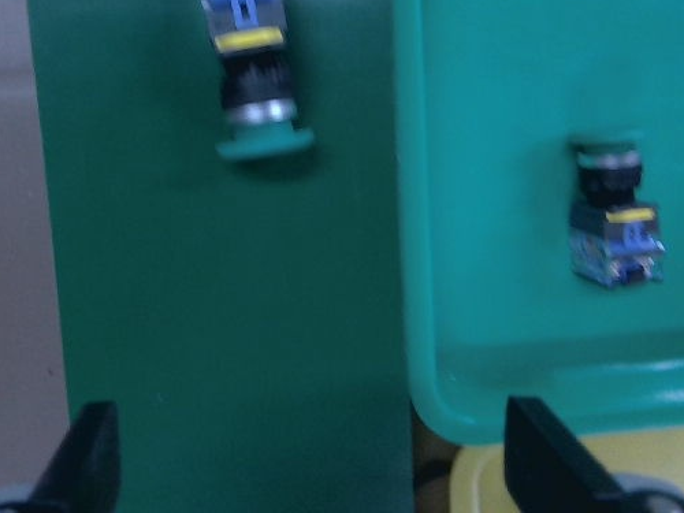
Going 10 inches along the direction the fingers point: short of the green tray @ [546, 21] still? Answer yes or no. Answer: no
